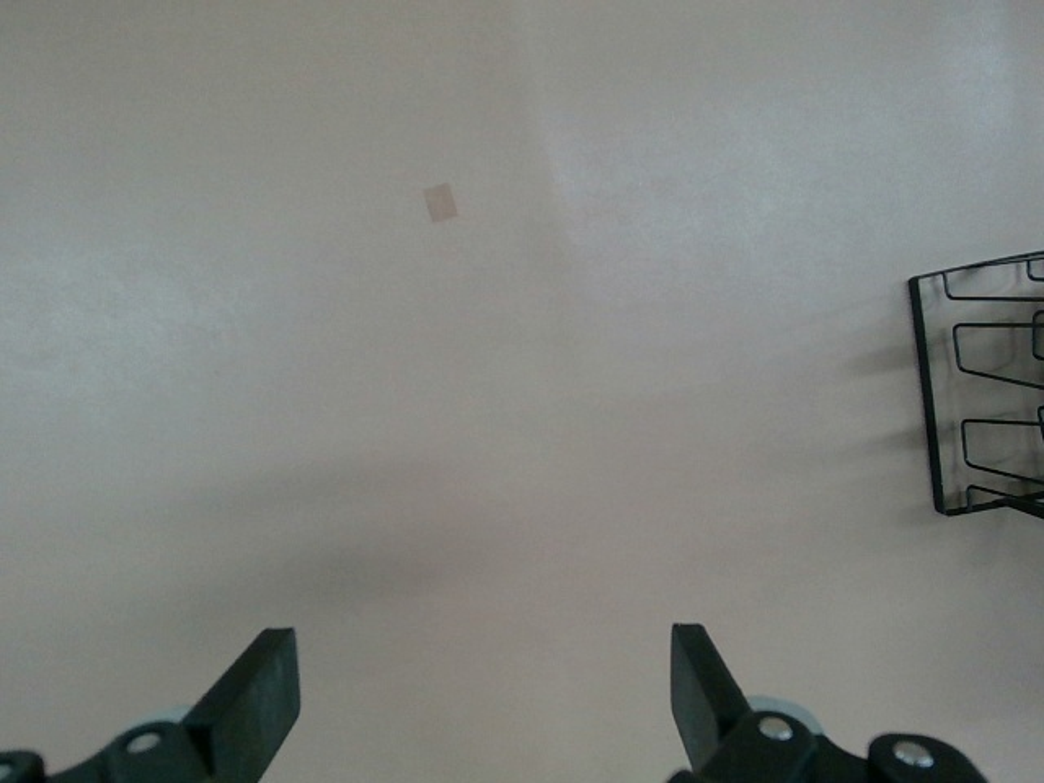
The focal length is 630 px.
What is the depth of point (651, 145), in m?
0.55
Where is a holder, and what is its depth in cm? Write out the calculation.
Position in the image: (930, 392)
Edge pixels: (975, 263), (975, 511)
Span in pixels = 511 - 263 = 248 px
True span ≈ 23.0 cm
Distance = focal length · true span / span in pixels = 630 · 23.0 / 248 = 58.4 cm
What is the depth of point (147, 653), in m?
0.60
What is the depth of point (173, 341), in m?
0.56
